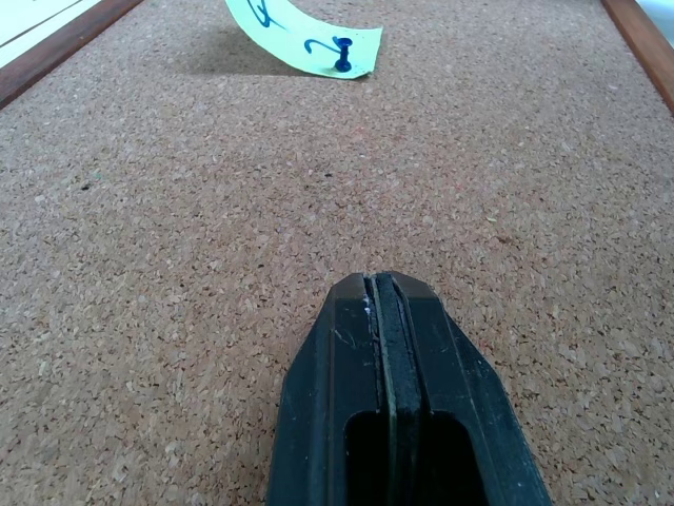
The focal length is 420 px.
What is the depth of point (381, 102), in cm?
16.8
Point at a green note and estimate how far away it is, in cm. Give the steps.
Location: (296, 37)
Edges: (234, 17), (375, 59)
Size in pixels = sqrt((375 - 234)**2 + (59 - 17)**2) = 147 px
Physical size ~ 6.5 cm
Distance = focal length * physical size / size in pixels = 420 * 6.5 / 147 = 18.6 cm
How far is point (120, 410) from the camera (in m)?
0.09
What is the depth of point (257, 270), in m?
0.11
